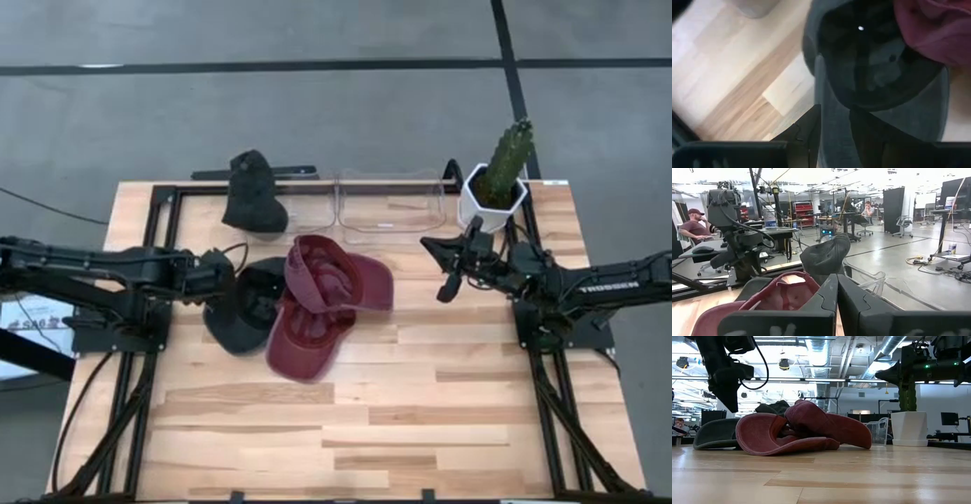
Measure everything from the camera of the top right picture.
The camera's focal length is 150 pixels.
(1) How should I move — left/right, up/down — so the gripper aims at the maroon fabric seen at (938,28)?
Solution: 10.0 centimetres right, 5.8 centimetres up
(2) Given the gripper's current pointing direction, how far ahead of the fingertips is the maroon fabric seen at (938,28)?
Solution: about 5.7 centimetres
